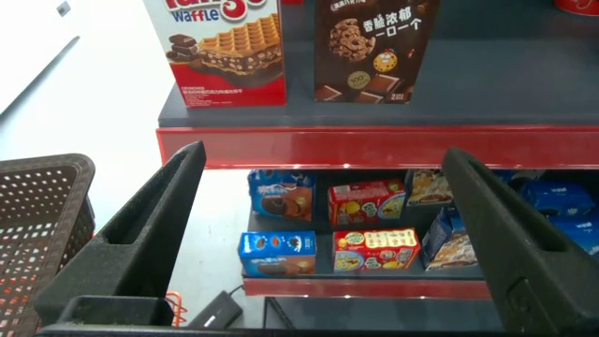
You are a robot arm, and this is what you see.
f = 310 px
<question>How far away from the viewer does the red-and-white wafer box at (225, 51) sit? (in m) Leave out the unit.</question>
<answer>0.259</answer>
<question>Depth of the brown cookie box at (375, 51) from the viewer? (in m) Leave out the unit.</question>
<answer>0.253</answer>
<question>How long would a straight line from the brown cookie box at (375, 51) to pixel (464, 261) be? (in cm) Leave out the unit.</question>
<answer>49.1</answer>
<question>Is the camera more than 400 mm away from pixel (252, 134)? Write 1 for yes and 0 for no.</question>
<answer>0</answer>
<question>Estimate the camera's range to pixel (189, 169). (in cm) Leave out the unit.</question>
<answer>11.1</answer>
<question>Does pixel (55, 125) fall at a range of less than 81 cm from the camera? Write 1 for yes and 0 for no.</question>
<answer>0</answer>
